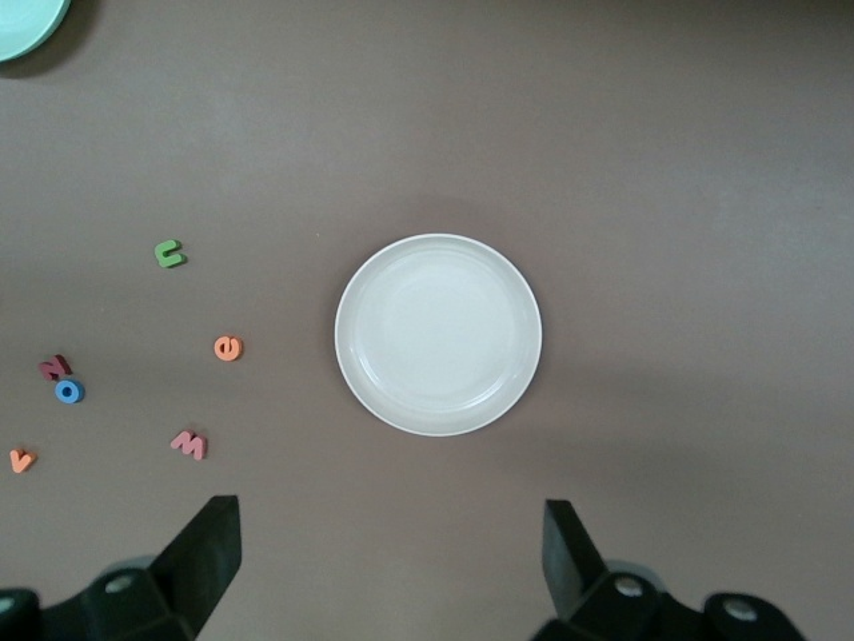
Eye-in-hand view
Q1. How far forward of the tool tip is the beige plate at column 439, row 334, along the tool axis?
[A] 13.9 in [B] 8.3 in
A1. [A]

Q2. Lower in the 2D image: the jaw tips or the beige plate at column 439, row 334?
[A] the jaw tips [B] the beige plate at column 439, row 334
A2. [A]

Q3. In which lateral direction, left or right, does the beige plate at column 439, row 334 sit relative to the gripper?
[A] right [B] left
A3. [A]

